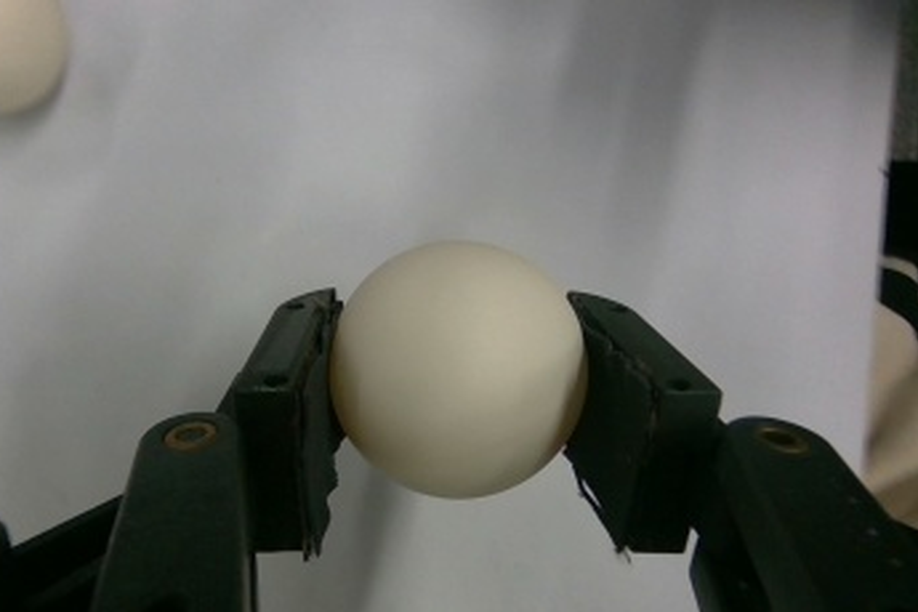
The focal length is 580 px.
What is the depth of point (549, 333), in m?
0.075
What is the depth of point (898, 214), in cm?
29.0
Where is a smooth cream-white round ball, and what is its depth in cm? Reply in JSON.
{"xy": [456, 360], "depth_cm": 7.0}
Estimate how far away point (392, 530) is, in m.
0.149
